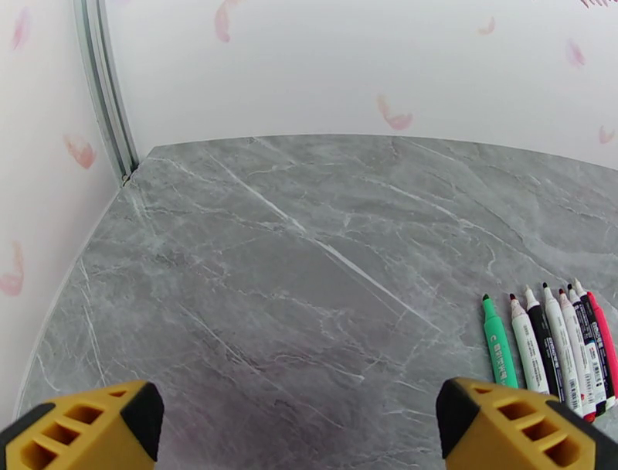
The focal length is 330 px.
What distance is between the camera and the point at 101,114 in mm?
359

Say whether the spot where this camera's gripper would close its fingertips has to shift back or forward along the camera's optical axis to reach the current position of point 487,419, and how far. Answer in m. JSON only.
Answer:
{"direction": "back", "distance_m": 0.029}

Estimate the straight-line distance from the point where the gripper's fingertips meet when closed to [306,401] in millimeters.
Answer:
103

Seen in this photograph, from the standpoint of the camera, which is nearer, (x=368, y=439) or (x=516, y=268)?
(x=368, y=439)

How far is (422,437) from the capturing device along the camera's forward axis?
0.518 feet

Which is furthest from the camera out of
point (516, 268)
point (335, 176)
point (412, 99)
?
point (412, 99)

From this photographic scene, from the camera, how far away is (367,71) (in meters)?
0.37

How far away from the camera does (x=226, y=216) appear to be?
0.31 meters

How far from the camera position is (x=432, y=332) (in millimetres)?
213

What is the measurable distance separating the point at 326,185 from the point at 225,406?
245 mm

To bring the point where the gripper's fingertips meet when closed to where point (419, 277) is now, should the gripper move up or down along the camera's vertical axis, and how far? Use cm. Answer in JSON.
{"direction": "up", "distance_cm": 2.2}

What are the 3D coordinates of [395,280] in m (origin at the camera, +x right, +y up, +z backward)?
(0.073, -0.029, -0.248)

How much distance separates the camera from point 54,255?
0.29m

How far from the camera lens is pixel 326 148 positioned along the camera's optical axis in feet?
1.33

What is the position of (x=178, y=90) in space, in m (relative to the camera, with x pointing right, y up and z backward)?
(-0.169, 0.211, -0.383)

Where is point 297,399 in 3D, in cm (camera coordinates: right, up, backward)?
(-0.3, -9.5, -18.3)

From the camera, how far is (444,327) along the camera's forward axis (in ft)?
0.70

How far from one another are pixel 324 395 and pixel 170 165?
346 mm

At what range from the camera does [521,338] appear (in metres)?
0.19

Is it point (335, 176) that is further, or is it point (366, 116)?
point (366, 116)

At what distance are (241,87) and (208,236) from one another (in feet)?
0.73

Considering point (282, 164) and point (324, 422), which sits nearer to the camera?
point (324, 422)

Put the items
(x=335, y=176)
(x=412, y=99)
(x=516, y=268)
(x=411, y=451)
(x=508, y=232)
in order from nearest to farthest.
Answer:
(x=411, y=451)
(x=516, y=268)
(x=508, y=232)
(x=335, y=176)
(x=412, y=99)

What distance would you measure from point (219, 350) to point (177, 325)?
41 millimetres

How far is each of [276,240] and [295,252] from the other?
0.02 m

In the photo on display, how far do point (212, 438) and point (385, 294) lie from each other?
0.16m

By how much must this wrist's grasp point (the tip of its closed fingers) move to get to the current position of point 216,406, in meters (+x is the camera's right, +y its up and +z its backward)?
(-0.056, -0.052, -0.089)
